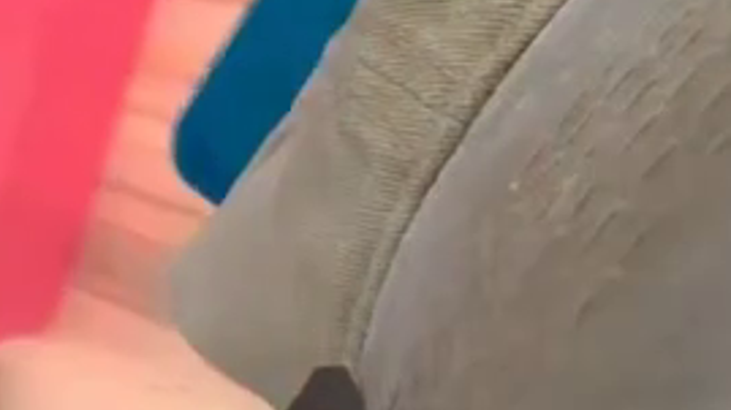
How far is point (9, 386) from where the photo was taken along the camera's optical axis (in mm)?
401

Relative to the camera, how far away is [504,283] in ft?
0.258

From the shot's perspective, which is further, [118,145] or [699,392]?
[118,145]

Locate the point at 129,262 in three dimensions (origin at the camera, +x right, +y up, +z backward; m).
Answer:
(-0.107, -0.026, -0.389)

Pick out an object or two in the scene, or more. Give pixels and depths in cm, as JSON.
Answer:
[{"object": "cloth", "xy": [512, 389], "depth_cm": 7.3}]

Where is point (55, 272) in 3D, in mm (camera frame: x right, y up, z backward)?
(-141, -31, -388)

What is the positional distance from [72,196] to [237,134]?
10.6 centimetres

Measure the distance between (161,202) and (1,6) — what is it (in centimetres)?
14.5

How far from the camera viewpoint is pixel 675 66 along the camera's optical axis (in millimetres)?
74

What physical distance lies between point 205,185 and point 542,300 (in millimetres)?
250

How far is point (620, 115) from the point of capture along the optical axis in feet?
0.250

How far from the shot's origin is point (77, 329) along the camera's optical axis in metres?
0.393

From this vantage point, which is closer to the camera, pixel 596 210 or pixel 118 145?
pixel 596 210

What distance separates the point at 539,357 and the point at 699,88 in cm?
2.5

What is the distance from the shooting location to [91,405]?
384mm

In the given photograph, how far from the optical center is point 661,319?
0.066 metres

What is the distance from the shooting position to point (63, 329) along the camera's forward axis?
0.395 metres
